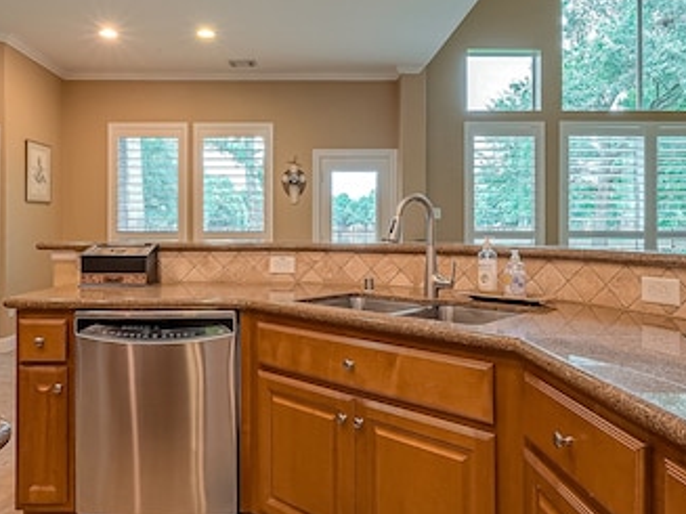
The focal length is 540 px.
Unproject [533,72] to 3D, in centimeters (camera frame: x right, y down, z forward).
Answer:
(198, -198, 581)

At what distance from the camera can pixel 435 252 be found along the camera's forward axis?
219 cm

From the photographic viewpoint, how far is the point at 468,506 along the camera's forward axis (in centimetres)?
147

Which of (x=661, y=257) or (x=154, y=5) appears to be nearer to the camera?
(x=661, y=257)

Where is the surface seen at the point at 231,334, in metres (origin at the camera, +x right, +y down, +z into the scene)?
(-0.42, 0.28, 1.96)

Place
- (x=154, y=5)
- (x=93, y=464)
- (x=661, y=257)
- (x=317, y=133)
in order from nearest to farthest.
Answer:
1. (x=661, y=257)
2. (x=93, y=464)
3. (x=154, y=5)
4. (x=317, y=133)

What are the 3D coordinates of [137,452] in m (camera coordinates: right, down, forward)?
(-0.76, 0.71, 1.95)

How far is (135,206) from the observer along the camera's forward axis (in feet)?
18.5

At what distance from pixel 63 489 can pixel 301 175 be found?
4.20 meters

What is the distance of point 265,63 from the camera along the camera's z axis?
5.38 m

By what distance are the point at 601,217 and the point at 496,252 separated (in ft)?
14.1

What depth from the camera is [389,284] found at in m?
2.38

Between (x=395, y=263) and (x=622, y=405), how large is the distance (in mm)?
1453

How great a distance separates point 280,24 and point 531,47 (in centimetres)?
286

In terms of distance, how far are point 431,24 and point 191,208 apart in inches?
119

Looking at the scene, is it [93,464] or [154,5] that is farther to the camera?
[154,5]

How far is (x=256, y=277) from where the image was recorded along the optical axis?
2519mm

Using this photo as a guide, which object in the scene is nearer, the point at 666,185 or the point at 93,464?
the point at 93,464

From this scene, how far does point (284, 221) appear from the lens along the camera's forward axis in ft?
19.0

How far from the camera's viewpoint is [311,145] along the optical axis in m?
5.76

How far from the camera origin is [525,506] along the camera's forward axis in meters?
1.37

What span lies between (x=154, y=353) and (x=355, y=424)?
766 millimetres

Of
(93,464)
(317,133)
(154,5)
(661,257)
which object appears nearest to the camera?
(661,257)
